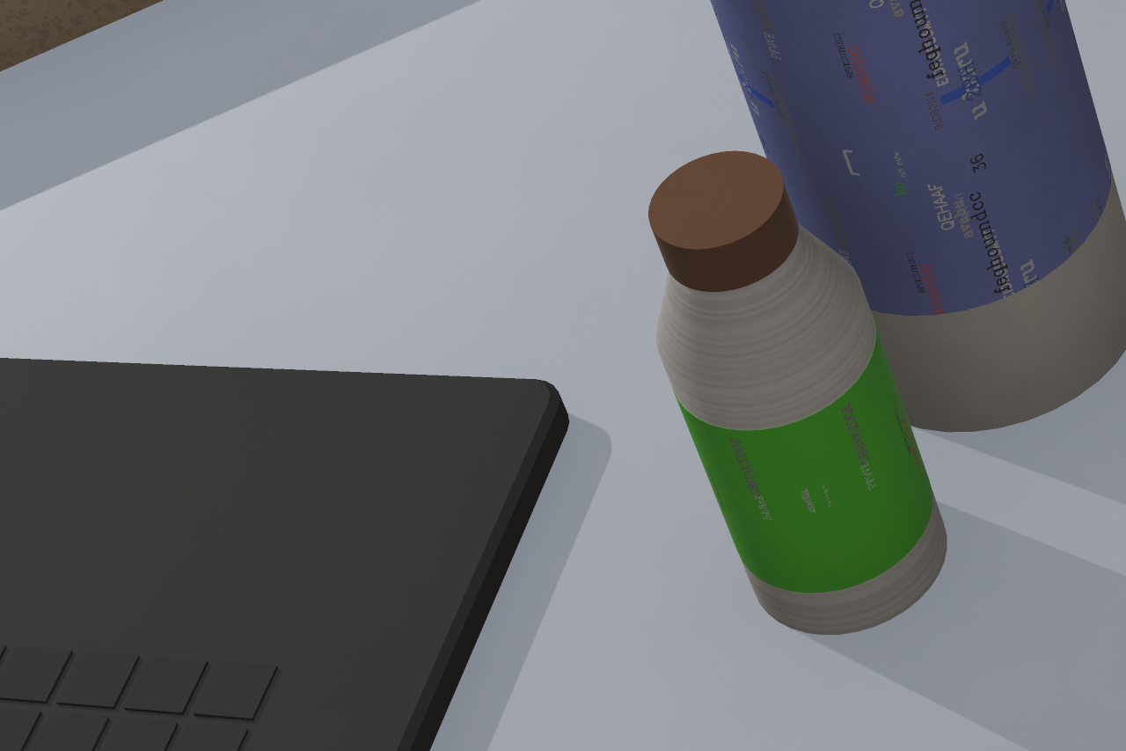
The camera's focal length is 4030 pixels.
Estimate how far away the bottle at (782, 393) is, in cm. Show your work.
True size ≈ 4.6 cm
Edges: (688, 427), (886, 356)
Apparent size = √((886 - 688)² + (427 - 356)²) = 210 px
Distance from the camera = focal length · true size / apparent size = 4030 · 4.6 / 210 = 88.3 cm
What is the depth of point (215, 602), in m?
0.975
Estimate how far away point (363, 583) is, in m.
0.964
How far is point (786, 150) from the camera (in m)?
0.912
